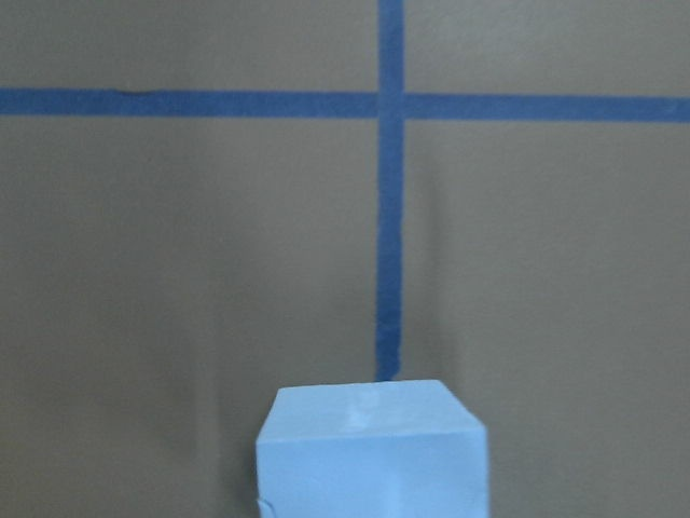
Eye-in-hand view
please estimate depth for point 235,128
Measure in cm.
About 18.8 cm.

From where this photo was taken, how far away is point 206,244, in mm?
About 188 mm.

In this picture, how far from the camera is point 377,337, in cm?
About 19.0 cm.

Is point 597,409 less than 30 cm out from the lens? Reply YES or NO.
YES.

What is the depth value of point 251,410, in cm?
About 18.8 cm.

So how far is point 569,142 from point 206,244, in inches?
About 5.7 in.

